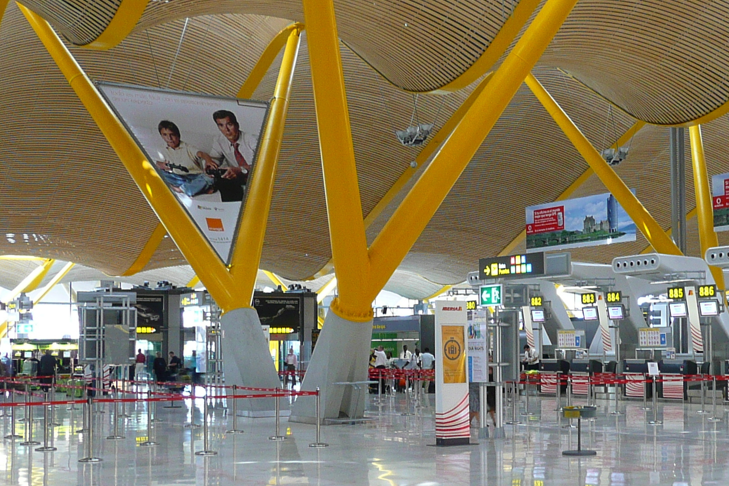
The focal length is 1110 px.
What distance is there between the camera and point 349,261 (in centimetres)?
1933

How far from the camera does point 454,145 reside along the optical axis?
19.5m

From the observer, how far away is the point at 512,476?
12423mm

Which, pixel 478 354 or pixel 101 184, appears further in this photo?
pixel 101 184

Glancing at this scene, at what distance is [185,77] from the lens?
1410 inches

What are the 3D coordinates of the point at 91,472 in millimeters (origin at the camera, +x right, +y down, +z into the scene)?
(-3271, 2783, 13805)

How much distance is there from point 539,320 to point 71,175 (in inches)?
708

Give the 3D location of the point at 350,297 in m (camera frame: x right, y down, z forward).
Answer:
(-0.23, 0.97, 19.73)

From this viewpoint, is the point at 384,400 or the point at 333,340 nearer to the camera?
the point at 333,340

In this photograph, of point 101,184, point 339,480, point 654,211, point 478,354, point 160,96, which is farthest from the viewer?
point 654,211

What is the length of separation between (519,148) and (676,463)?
1335 inches

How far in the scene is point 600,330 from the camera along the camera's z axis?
3488 centimetres

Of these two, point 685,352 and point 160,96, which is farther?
point 685,352

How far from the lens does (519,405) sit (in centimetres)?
2692

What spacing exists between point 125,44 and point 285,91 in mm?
9149

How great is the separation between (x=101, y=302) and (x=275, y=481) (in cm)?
2081

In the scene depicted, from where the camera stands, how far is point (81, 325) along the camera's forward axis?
32.8 metres

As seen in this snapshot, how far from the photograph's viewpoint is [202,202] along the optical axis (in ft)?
80.6

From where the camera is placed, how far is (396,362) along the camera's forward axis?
39.5 meters

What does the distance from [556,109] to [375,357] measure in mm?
10464

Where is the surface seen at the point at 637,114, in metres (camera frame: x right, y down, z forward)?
(7.89, -3.72, 31.49)

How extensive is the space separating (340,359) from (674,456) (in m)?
7.55

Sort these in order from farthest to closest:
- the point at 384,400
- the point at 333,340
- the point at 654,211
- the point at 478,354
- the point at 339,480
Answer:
the point at 654,211 → the point at 384,400 → the point at 333,340 → the point at 478,354 → the point at 339,480
